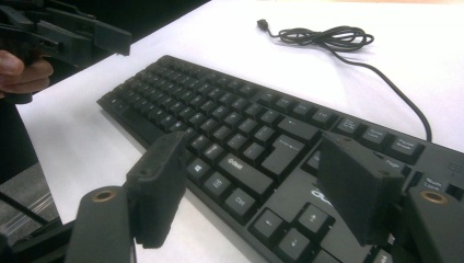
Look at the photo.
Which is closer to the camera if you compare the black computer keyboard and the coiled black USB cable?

black computer keyboard

